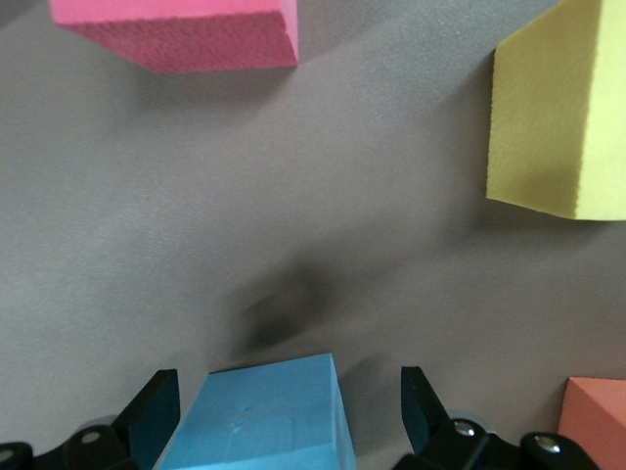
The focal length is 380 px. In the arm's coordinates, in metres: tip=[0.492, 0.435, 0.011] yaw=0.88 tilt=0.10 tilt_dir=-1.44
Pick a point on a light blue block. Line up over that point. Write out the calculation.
Light blue block: pixel (275, 416)
Spot straight below the gripper: (290, 374)
Error right in the image ~ -0.002 m
Error up in the image ~ -0.002 m
Image right, in the arm's axes = (cos(yaw), sin(yaw)) = (cos(0.88), sin(0.88)) = (0.637, 0.771)
Image up, in the arm's axes = (-sin(yaw), cos(yaw)) = (-0.771, 0.637)
Move = error right * image right + error up * image up = -0.002 * (0.637, 0.771) + (-0.002) * (-0.771, 0.637) = (0.000, -0.003) m
Target = tip + move = (0.492, 0.435) + (0.000, -0.003) = (0.492, 0.432) m
Length of the move = sqrt(0.000**2 + (-0.003)**2) = 0.003 m
Lined up already (within 0.02 m)? 0.003 < 0.02, so yes
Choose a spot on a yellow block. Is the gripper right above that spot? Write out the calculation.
Yellow block: pixel (558, 146)
Spot straight below the gripper: (290, 374)
Error right in the image ~ 0.085 m
Error up in the image ~ 0.094 m
Image right, in the arm's axes = (cos(yaw), sin(yaw)) = (cos(0.88), sin(0.88)) = (0.637, 0.771)
Image up, in the arm's axes = (-sin(yaw), cos(yaw)) = (-0.771, 0.637)
Move = error right * image right + error up * image up = 0.085 * (0.637, 0.771) + 0.094 * (-0.771, 0.637) = (-0.018, 0.125) m
Target = tip + move = (0.492, 0.435) + (-0.018, 0.125) = (0.474, 0.560) m
Length of the move = sqrt((-0.018)**2 + 0.125**2) = 0.126 m
Lined up (within 0.02 m)? 0.126 >= 0.02, so no
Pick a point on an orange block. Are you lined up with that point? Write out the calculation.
Orange block: pixel (594, 403)
Spot straight below the gripper: (290, 374)
Error right in the image ~ 0.129 m
Error up in the image ~ -0.012 m
Image right, in the arm's axes = (cos(yaw), sin(yaw)) = (cos(0.88), sin(0.88)) = (0.637, 0.771)
Image up, in the arm's axes = (-sin(yaw), cos(yaw)) = (-0.771, 0.637)
Move = error right * image right + error up * image up = 0.129 * (0.637, 0.771) + (-0.012) * (-0.771, 0.637) = (0.091, 0.092) m
Target = tip + move = (0.492, 0.435) + (0.091, 0.092) = (0.583, 0.527) m
Length of the move = sqrt(0.091**2 + 0.092**2) = 0.129 m
Lined up (within 0.02 m)? 0.129 >= 0.02, so no
